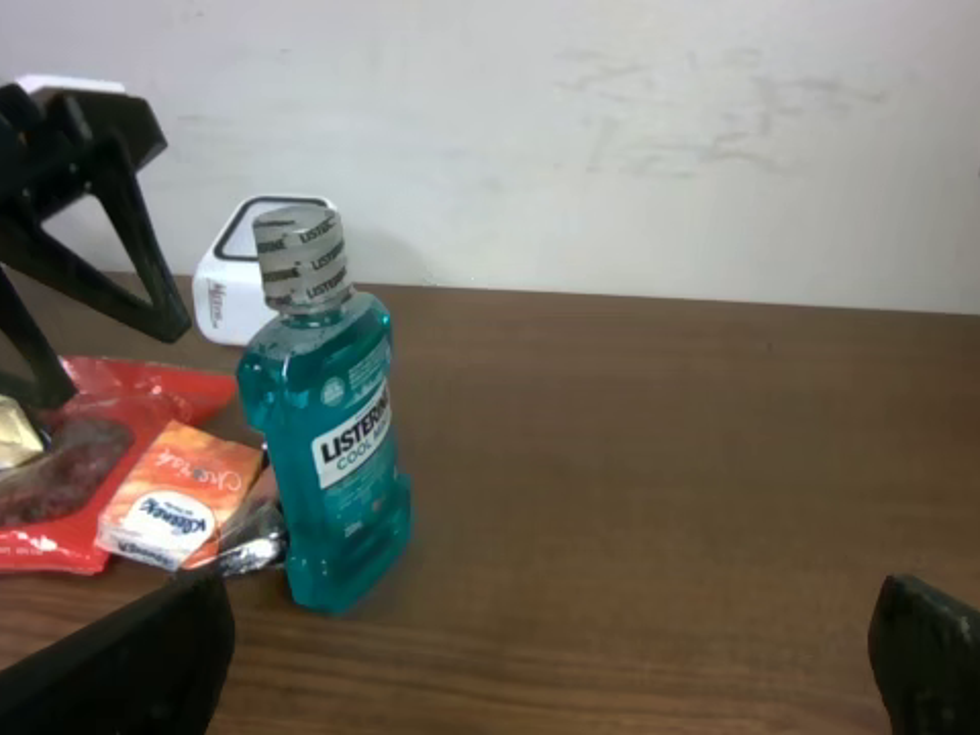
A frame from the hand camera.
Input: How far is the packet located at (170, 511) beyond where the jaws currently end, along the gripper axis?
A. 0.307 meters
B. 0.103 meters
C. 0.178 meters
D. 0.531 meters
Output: C. 0.178 meters
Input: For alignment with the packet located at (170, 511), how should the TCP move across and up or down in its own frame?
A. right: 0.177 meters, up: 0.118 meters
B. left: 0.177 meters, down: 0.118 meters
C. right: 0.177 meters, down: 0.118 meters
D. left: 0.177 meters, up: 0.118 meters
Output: B. left: 0.177 meters, down: 0.118 meters
